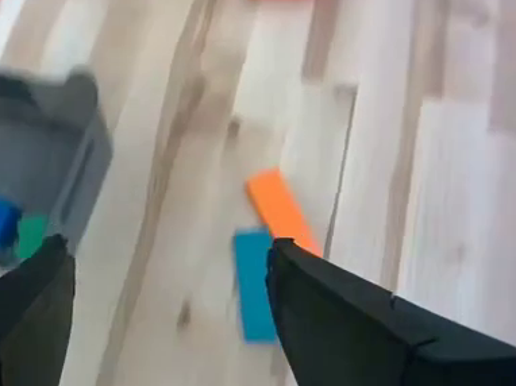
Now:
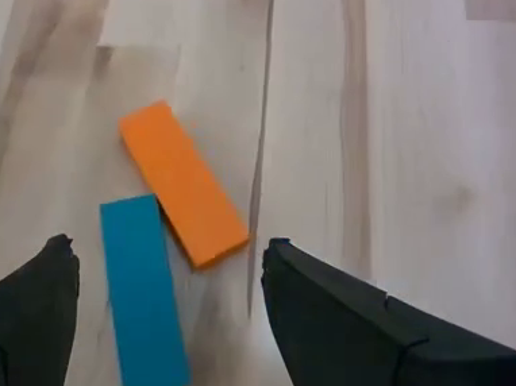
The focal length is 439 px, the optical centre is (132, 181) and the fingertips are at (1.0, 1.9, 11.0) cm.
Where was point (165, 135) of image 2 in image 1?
[277, 191]
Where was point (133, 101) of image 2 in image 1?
[255, 163]
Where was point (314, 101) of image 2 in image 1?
[374, 179]
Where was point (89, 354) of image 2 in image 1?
[222, 317]
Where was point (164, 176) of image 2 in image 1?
[275, 219]
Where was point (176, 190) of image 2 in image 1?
[281, 229]
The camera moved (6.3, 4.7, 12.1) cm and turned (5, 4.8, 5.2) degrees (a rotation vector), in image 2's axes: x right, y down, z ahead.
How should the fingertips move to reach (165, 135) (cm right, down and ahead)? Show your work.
Match in image 1: (277, 191)
Lens distortion: small
Without the rotation = (277, 191) rotated by (-5, -4.8, -5.2) degrees = (240, 217)
Parallax in y = 217 − 135 = 82 px
Pixels from centre = 217 − 181 = 36 px
Depth = (focal length × move down − pixels from centre × move ahead) / parallax = (439 × 4.7 − 36 × 12.1) / 82 = (2063.3 − 435.6) / 82 = 1627.7 / 82 = 19.9 cm
Right of the camera = (x − centre x) × depth / focal length = (165 − 132) × 19.9 / 439 = 1.5 cm
Down from the camera = (y − centre y) × depth / focal length = (135 − 181) × 19.9 / 439 = -2.1 cm
From the fingertips = (right, down, depth) − fingertips = (1.5, -2.1, 19.9) − (1.0, 1.9, 11.0) = (0.5, -4.0, 8.9) cm
Is that point where the fingertips would close? no
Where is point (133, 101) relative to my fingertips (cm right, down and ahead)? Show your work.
Match in image 1: (255, 163)
Lens distortion: small
Without the rotation = (255, 163) rotated by (-5, -4.8, -5.2) degrees = (216, 192)
Parallax in y = 192 − 101 = 91 px
Pixels from centre = 192 − 181 = 11 px
Depth = (focal length × move down − pixels from centre × move ahead) / parallax = (439 × 4.7 − 11 × 12.1) / 91 = (2063.3 − 133.1) / 91 = 1930.2 / 91 = 21.2 cm
Right of the camera = (x − centre x) × depth / focal length = (133 − 132) × 21.2 / 439 = 0.0 cm
Down from the camera = (y − centre y) × depth / focal length = (101 − 181) × 21.2 / 439 = -3.9 cm
From the fingertips = (right, down, depth) − fingertips = (0.0, -3.9, 21.2) − (1.0, 1.9, 11.0) = (-1.0, -5.8, 10.2) cm
Is that point where the fingertips would close? no
